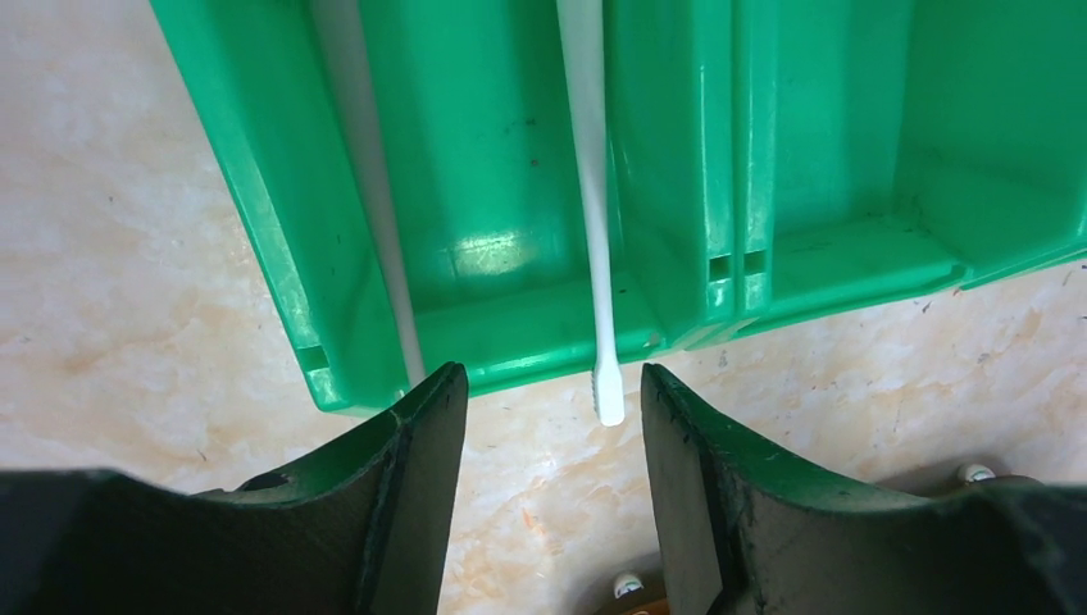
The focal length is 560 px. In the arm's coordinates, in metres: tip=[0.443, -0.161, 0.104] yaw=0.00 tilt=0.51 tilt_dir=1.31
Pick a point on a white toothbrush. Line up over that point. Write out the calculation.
White toothbrush: pixel (582, 90)
Where the gripper would land: (524, 278)
Offset right in the image ≈ 0.017 m
Offset up in the image ≈ 0.072 m
Image right, in the arm's axes = (cos(yaw), sin(yaw)) = (cos(0.00), sin(0.00)) = (1.000, 0.000)
Image up, in the arm's axes = (-sin(yaw), cos(yaw)) = (0.000, 1.000)
Move = offset right · image right + offset up · image up = 0.017 · (1.000, 0.000) + 0.072 · (0.000, 1.000) = (0.017, 0.072) m
Target = tip + move = (0.443, -0.161) + (0.017, 0.072) = (0.460, -0.089) m
Length of the move = √(0.017² + 0.072²) = 0.074 m
Lined up already (within 0.02 m)? 0.074 ≥ 0.02, so no
